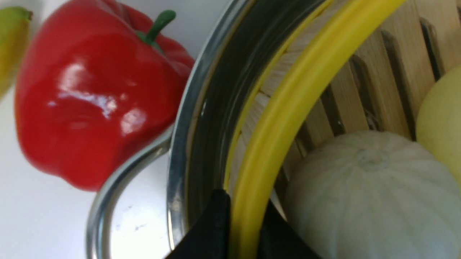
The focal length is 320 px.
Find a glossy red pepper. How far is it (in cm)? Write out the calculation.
Pixel: (90, 97)
Opposite edges: (23, 59), (167, 127)
Size in the image = sqrt((167 - 23)^2 + (127 - 59)^2) = 159 px
Physical size: about 6.5 cm
Distance from the camera = focal length * physical size / size in the image = 320 * 6.5 / 159 = 13.1 cm
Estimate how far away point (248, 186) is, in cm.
8.8
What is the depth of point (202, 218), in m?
0.094
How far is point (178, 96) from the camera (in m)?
0.136
